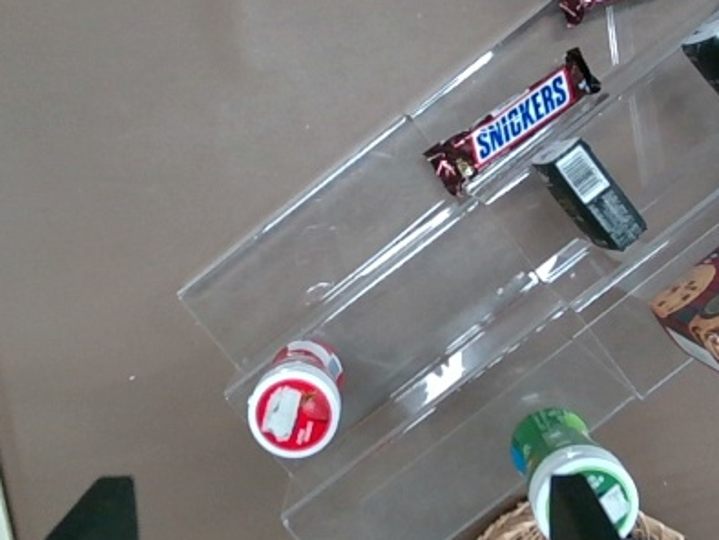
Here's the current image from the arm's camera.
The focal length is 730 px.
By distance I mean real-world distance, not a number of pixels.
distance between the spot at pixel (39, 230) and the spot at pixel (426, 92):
32.5 centimeters
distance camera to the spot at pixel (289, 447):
43.6 centimeters
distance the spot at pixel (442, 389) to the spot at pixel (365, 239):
13.5 centimeters
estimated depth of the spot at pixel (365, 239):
57.8 centimeters
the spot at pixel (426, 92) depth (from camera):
56.5 centimeters
